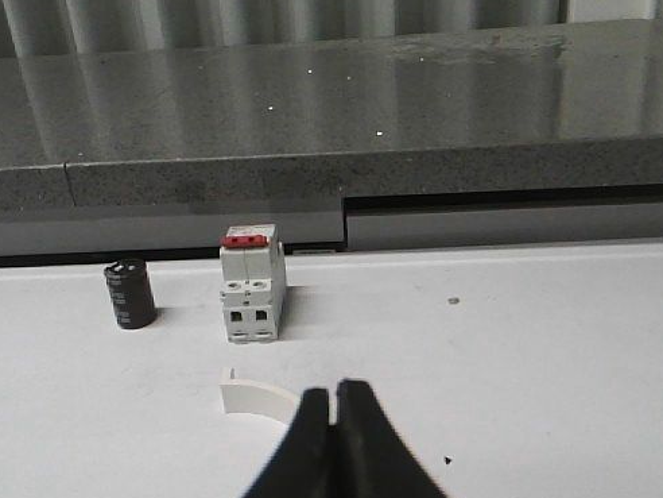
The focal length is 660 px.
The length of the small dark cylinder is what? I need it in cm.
5.3 cm.
